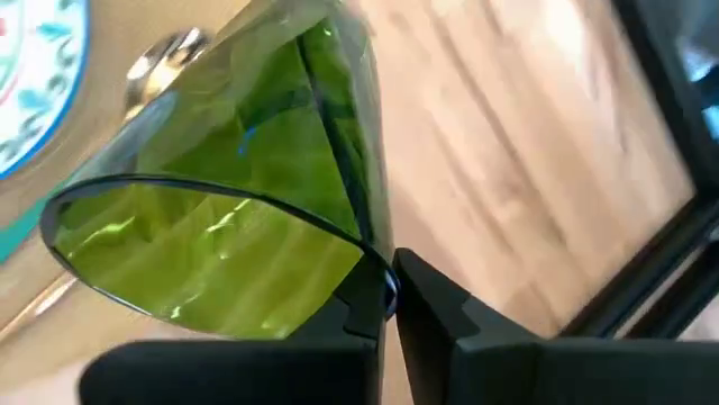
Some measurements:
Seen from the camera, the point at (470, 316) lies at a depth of 6.4cm.
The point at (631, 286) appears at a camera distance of 30.3cm.
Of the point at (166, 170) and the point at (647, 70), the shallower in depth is the point at (166, 170).
